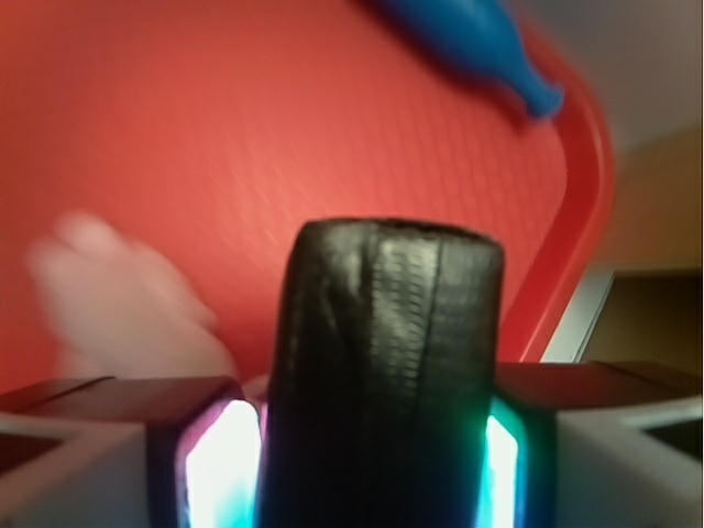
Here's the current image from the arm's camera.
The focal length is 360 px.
The depth gap between the point at x=91, y=199 and the farther point at x=404, y=195 is 0.040 metres.
Along the camera's viewing axis, the point at x=629, y=199 is 0.206 metres out.
Seen from the camera, the point at x=623, y=184 lies at a depth of 0.215 metres.
In camera coordinates, the point at x=640, y=196 has a depth of 0.199 metres.
In camera coordinates, the point at x=616, y=228 has a depth of 0.206 metres.
